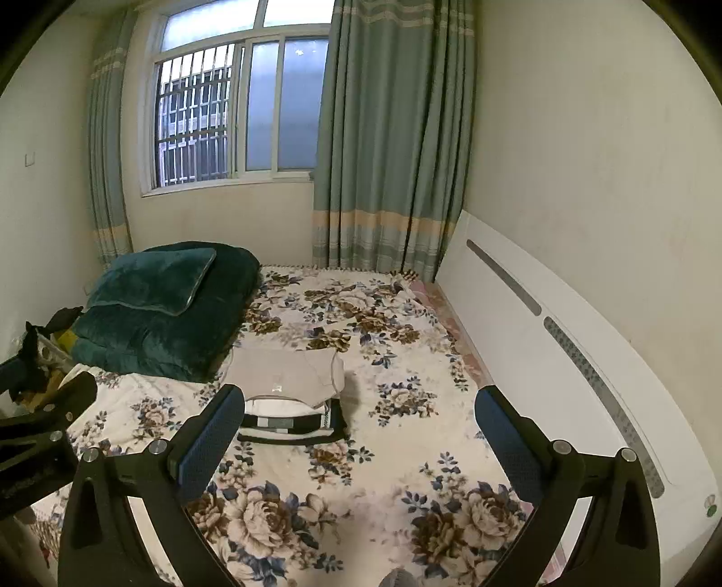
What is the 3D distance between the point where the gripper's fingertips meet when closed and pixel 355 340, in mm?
931

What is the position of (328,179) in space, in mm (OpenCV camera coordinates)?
(-182, -681, 1443)

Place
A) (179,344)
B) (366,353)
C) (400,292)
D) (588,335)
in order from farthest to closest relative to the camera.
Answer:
(400,292) > (366,353) > (179,344) > (588,335)

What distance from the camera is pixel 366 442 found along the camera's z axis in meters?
0.704

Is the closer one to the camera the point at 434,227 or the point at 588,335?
the point at 588,335

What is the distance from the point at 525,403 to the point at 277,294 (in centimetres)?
112.9

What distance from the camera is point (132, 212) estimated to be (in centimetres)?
146.9

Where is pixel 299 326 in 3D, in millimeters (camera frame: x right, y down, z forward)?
(-247, 98, 1099)

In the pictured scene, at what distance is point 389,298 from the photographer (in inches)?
52.00

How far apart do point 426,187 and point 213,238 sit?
1.384m

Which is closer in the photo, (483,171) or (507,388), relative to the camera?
(507,388)

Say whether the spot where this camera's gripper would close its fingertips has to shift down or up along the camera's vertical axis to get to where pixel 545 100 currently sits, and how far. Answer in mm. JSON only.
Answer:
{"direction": "up", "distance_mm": 802}

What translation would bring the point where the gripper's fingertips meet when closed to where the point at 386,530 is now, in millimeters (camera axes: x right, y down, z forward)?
(57, 499, 357)

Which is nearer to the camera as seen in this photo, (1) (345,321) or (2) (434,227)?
(1) (345,321)

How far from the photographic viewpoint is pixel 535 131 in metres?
0.775

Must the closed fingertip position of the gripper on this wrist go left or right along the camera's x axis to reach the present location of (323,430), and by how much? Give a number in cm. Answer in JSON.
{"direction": "left", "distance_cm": 9.7}

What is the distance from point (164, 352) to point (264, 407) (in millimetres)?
466

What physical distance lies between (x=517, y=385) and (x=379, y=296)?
2.478 ft

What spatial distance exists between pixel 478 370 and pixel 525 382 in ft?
0.691

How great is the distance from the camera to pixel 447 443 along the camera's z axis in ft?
2.298

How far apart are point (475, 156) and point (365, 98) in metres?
0.694

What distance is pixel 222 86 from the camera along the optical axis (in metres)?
1.300

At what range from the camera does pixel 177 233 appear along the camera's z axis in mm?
1596

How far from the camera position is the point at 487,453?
66.5 cm

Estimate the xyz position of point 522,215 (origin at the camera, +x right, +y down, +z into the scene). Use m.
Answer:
(0.644, -0.347, 0.940)

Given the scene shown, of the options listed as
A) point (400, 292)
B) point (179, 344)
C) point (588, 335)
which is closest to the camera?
point (588, 335)

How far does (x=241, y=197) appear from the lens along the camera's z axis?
152.6 centimetres
